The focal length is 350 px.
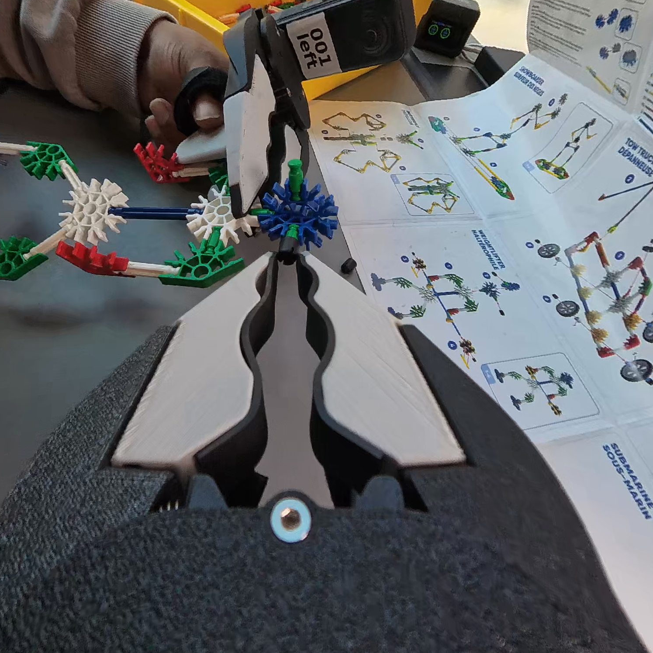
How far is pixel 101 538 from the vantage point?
50mm

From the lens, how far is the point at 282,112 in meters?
0.220

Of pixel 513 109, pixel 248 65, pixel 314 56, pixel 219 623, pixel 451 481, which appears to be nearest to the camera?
pixel 219 623

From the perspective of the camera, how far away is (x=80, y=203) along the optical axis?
163 millimetres

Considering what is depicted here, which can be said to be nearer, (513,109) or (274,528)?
(274,528)

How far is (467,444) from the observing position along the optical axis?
0.072 m

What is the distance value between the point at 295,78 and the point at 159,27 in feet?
0.336

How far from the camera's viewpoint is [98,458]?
2.45 inches

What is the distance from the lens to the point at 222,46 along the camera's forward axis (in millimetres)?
312

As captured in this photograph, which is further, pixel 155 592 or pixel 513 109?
pixel 513 109

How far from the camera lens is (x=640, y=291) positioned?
27.7cm

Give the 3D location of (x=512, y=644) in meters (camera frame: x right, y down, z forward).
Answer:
(0.021, 0.036, 0.047)

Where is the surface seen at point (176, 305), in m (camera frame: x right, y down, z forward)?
(-0.099, -0.015, 0.218)

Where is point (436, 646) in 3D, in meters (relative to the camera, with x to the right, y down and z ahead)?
(0.012, 0.036, 0.046)

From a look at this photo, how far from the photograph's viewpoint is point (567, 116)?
1.099ft

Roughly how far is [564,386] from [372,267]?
0.156 meters

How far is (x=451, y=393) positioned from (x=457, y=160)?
1.192ft

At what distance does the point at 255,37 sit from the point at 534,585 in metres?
0.248

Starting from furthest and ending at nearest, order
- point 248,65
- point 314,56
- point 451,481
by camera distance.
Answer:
1. point 314,56
2. point 248,65
3. point 451,481

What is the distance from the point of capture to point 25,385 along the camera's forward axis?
0.175 meters

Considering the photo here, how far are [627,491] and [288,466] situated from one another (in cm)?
20.9

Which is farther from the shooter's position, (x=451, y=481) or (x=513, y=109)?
(x=513, y=109)

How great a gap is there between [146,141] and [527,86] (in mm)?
400
